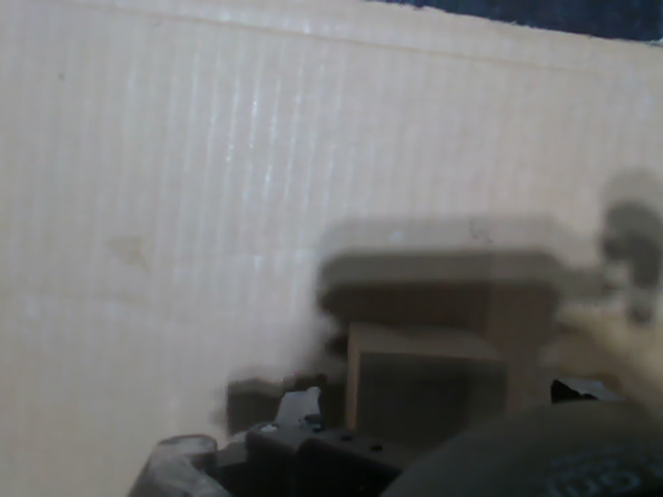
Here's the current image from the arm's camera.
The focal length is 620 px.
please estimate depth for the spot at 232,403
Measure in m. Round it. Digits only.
0.25
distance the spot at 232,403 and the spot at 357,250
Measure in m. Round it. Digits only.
0.08
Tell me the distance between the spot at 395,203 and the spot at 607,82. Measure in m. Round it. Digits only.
0.09
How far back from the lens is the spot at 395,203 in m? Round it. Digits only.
0.25
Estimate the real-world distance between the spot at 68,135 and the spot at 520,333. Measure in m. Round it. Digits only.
0.19
